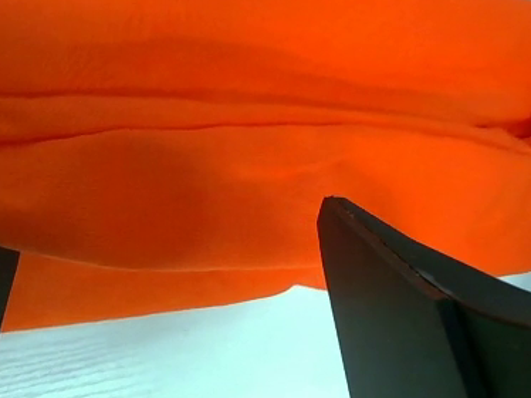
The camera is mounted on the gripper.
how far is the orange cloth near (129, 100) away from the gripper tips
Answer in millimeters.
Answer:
about 45 mm
